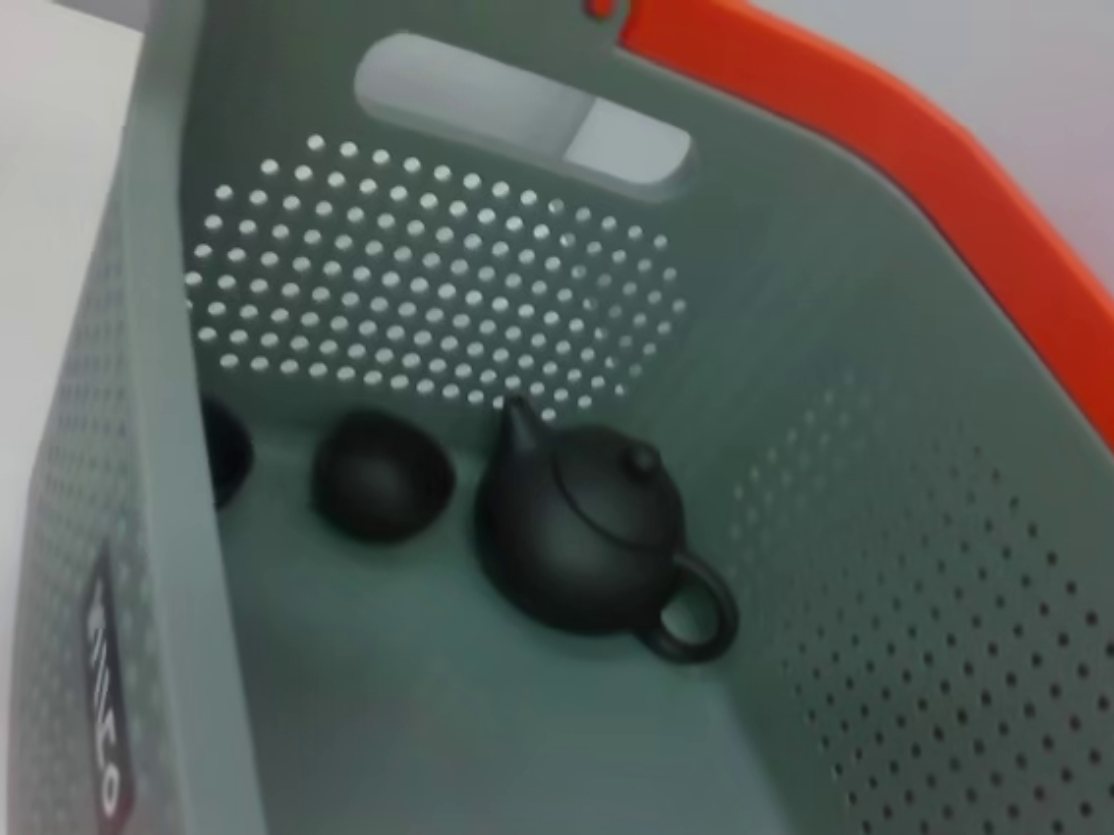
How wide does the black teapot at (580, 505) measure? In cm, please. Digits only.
8.9
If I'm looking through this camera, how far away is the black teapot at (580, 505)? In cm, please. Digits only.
39.7
